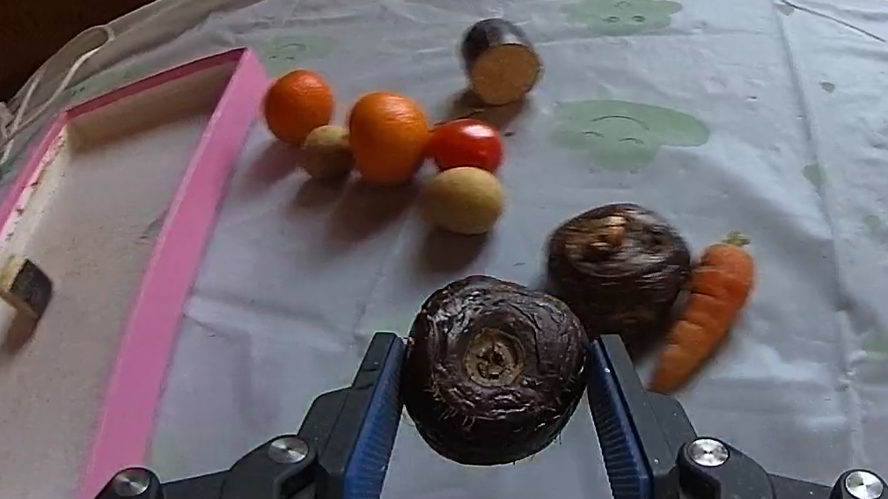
(1) camera frame: the location of the dark round root at (495, 370) relative to the small carrot at (707, 304), as left/right, up/down, forward/back distances?
1) left by 0.064m, down by 0.004m, back by 0.046m
2) right by 0.064m, down by 0.004m, back by 0.046m
Solution: 1
(2) Relative to the photo, should the small carrot be pushed down or up so it arrives at the red tomato at (466, 144)?
1) up
2) down
Solution: 1
(3) Is the dark round root narrower than 0.06m or not?
1) Yes
2) No
Solution: 1
(4) For the small carrot to end up at the red tomato at (466, 144), does it shift right or left?
1) right
2) left
Solution: 2
